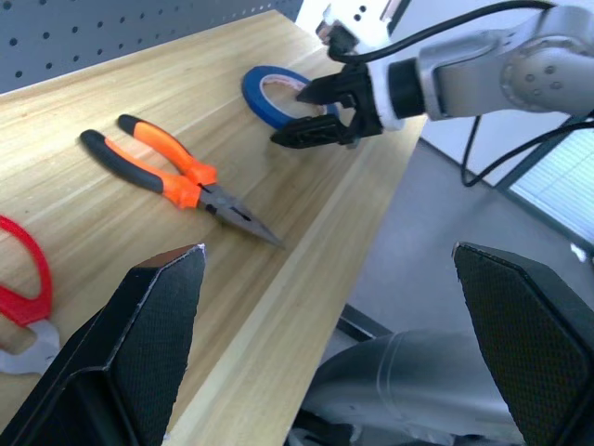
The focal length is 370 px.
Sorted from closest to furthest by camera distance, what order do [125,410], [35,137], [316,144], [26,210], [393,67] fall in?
[125,410] < [26,210] < [35,137] < [393,67] < [316,144]

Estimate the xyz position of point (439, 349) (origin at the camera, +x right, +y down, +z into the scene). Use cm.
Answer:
(14.0, 12.0, 33.8)

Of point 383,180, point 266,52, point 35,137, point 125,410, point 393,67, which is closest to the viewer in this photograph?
point 125,410

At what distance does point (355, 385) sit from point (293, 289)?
19.2 centimetres

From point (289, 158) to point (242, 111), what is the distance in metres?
0.070

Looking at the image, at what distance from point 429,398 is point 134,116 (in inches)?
13.89

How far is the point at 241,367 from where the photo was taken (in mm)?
214

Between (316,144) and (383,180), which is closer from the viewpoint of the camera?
(316,144)

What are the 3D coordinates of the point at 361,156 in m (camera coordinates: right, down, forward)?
(0.080, -0.075, 0.414)

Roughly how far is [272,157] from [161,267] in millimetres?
277

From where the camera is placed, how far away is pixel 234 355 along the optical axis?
216mm

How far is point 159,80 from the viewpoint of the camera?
13.58 inches

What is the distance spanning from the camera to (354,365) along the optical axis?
40.5 centimetres

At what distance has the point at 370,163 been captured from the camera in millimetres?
415

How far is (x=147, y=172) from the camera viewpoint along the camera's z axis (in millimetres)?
252

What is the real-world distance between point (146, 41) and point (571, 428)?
1.363ft

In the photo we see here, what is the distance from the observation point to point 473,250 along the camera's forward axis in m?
0.091

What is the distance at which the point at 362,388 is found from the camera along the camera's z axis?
38.0 centimetres

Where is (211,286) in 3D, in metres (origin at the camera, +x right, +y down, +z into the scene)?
(-0.052, 0.042, 0.237)

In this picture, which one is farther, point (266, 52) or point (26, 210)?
point (266, 52)

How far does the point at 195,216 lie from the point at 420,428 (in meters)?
0.291

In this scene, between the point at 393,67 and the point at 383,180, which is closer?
the point at 393,67

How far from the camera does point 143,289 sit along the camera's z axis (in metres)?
0.071
